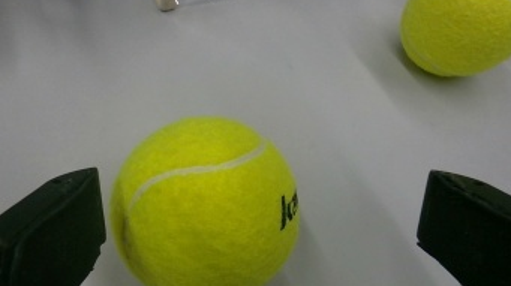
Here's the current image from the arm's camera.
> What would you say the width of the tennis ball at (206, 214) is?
2.3 inches
